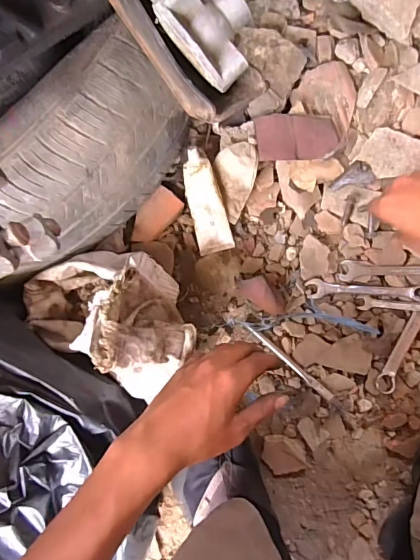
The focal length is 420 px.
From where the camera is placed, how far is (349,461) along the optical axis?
51.0 centimetres

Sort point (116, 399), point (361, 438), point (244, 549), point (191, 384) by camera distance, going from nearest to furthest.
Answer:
point (191, 384) < point (244, 549) < point (116, 399) < point (361, 438)

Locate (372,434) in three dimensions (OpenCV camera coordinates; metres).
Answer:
(0.205, 0.194, 0.514)

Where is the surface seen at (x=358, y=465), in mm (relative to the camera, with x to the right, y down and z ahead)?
(185, 230, 508)

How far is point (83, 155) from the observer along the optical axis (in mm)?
394

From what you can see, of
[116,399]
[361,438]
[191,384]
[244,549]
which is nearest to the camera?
[191,384]

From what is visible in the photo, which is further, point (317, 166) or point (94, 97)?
point (317, 166)

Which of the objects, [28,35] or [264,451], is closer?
[28,35]

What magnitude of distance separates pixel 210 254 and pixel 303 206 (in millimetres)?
133

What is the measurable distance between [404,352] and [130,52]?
446mm

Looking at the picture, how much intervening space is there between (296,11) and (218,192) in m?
0.257

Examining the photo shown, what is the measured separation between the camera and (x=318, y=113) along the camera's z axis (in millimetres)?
528

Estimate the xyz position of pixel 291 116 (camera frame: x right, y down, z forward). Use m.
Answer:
(0.099, -0.200, 0.507)

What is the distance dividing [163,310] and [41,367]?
138 millimetres

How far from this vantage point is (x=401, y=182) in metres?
0.403

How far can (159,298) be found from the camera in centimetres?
48.1

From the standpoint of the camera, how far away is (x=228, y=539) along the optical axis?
0.384 metres

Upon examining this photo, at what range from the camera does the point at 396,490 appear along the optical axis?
1.695 feet

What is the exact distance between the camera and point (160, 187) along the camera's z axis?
52.7cm

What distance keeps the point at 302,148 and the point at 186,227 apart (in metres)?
0.177

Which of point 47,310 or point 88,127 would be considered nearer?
point 88,127

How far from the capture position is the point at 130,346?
1.287 feet

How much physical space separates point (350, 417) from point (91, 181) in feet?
1.339
